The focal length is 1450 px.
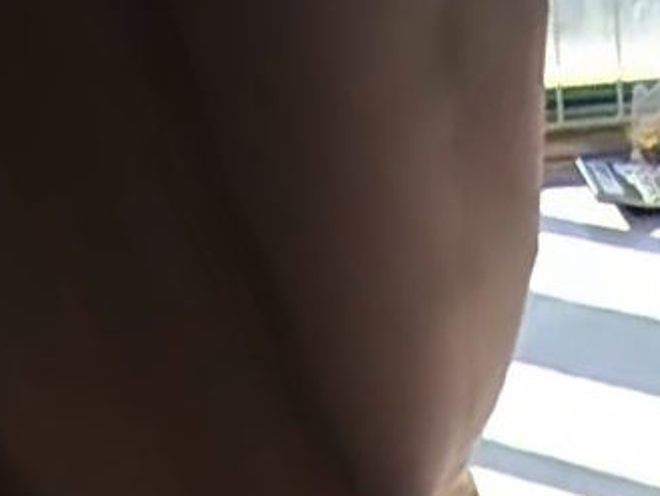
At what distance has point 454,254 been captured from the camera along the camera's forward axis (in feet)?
1.577

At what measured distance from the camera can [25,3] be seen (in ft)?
1.520

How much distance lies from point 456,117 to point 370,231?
0.156 feet

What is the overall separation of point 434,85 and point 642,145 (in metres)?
0.725

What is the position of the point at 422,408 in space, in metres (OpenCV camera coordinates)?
(0.033, 0.056, 0.512)

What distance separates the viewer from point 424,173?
46.5cm

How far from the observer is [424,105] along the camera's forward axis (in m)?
0.457

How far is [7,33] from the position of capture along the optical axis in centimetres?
46.3

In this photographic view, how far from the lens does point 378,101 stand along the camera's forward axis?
0.454m

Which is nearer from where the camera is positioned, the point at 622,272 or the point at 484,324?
the point at 484,324

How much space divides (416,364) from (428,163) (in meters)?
0.076

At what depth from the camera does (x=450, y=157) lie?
464 millimetres

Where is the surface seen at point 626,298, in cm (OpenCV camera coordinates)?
(21.7, 3.7, 104.9)

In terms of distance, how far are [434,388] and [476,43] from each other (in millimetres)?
126

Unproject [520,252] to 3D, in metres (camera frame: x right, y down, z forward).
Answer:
(0.066, 0.001, 0.499)

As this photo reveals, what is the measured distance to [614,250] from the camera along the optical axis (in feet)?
3.437

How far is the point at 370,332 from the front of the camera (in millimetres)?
499

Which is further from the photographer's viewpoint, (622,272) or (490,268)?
(622,272)

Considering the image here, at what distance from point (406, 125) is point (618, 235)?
2.055 feet

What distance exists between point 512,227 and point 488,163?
0.031m
